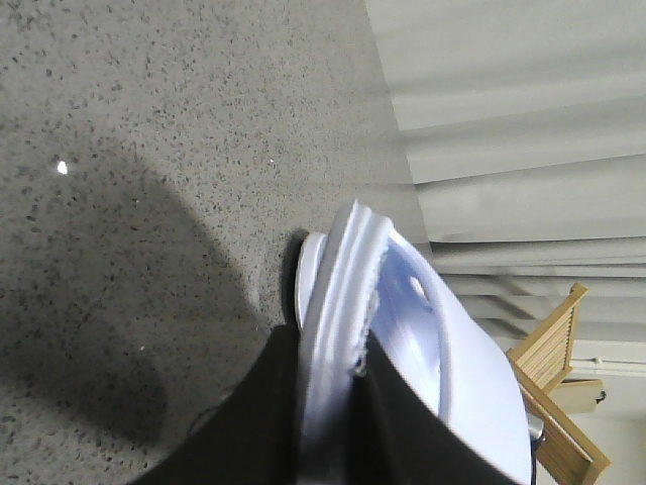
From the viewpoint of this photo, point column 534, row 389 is 0.903 metres away.
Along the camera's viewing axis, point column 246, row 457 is 0.066 metres out.
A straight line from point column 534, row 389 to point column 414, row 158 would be 0.479 metres long.
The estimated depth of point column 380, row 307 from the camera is 0.159 metres.
